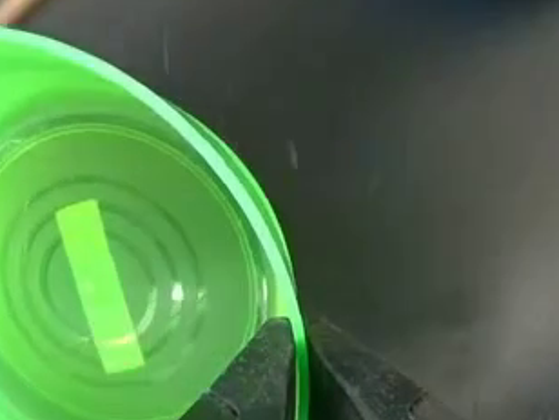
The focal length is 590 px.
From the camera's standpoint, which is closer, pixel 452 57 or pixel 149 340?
pixel 149 340

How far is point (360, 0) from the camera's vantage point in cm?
22.7

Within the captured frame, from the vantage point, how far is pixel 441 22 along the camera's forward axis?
0.730 feet

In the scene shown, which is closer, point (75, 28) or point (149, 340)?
point (149, 340)

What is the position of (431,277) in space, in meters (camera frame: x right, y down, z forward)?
(0.055, 0.025, 0.218)

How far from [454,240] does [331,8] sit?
0.099 metres

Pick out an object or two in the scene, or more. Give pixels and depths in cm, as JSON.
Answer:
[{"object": "translucent green plastic bowl", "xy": [13, 253], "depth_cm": 15.5}]

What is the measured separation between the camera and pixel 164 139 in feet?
0.493

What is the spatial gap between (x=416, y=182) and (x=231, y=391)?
16.1cm

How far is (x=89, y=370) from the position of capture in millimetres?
155

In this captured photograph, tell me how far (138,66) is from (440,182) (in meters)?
0.127

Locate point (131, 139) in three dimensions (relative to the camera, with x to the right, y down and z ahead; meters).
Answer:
(-0.038, -0.018, 0.151)

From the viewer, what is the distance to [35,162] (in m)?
0.152

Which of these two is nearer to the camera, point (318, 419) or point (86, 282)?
point (318, 419)

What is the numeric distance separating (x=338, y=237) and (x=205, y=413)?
0.524 ft

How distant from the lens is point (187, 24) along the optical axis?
0.236 metres

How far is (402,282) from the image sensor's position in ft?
0.718

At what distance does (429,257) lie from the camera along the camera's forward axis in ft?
0.716
